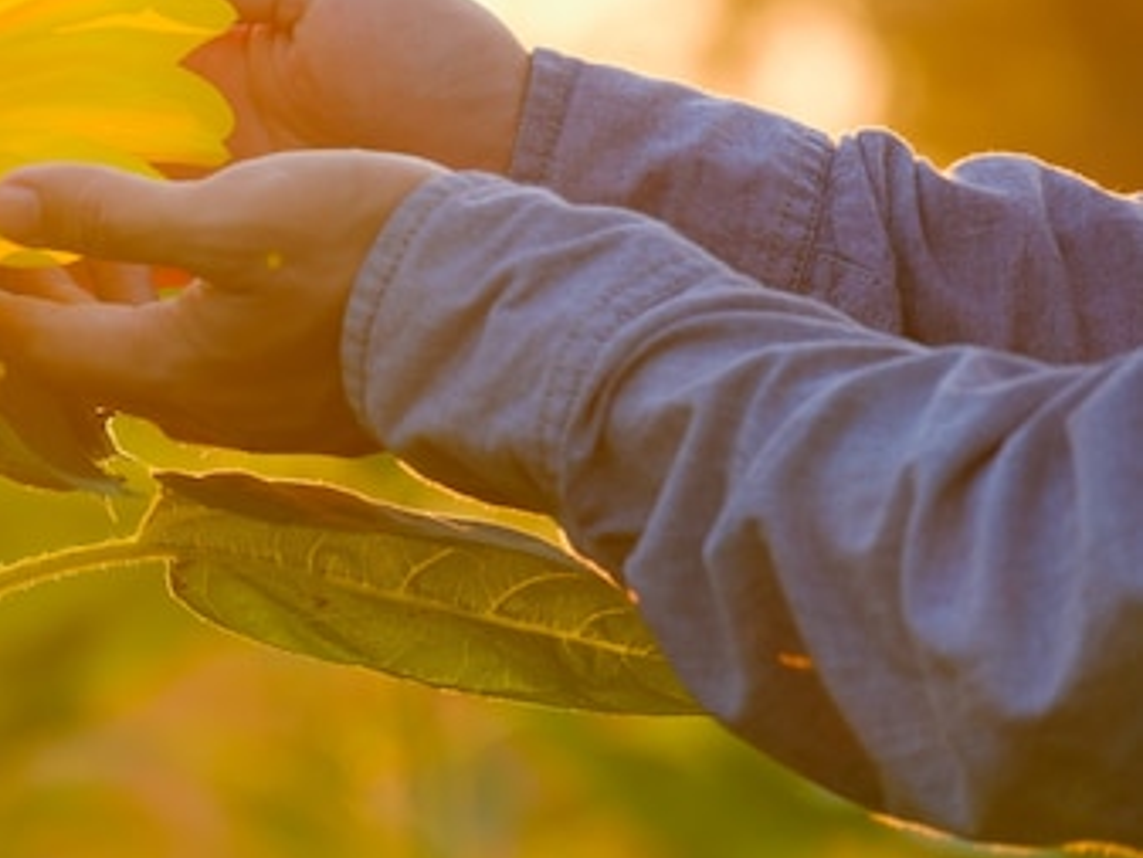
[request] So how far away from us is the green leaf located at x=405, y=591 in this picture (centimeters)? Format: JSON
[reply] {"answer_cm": 134.7}
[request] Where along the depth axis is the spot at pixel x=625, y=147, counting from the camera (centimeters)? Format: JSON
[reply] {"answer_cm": 154.5}
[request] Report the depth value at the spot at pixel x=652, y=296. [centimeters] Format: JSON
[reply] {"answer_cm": 126.9}
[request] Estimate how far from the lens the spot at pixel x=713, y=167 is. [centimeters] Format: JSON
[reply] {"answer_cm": 151.1}
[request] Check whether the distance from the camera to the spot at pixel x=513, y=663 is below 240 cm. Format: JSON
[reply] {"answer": true}
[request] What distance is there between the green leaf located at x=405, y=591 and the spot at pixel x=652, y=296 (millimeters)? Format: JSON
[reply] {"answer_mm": 127}
